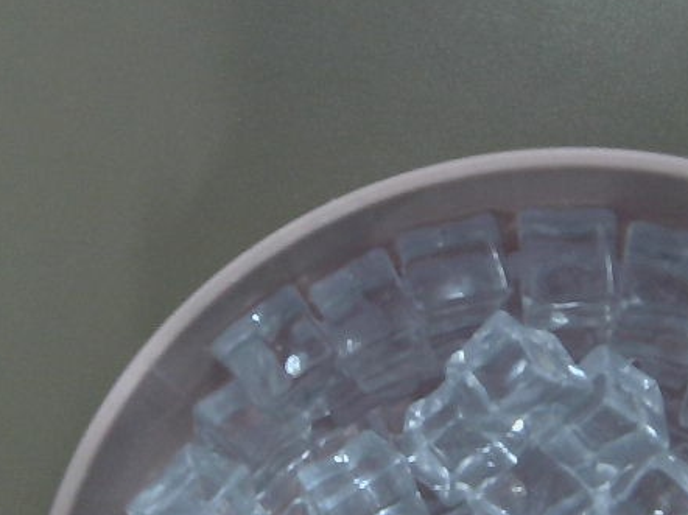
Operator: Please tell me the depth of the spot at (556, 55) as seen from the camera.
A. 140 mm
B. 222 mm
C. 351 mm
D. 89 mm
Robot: B
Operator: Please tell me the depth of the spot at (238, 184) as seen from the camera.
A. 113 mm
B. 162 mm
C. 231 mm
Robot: C
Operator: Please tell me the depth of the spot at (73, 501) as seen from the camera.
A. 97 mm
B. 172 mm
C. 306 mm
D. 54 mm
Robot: B
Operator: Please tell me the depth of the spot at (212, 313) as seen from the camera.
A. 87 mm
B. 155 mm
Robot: B
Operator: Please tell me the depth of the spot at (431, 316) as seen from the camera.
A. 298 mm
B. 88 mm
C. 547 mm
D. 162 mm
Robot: D
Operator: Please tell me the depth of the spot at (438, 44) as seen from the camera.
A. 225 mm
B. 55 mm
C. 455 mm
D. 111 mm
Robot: A
